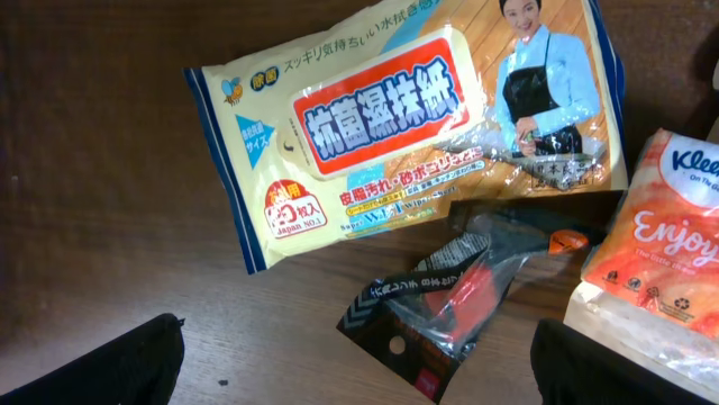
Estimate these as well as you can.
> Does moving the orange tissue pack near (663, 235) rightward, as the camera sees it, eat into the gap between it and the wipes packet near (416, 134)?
no
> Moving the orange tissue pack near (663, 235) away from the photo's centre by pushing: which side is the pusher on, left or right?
left
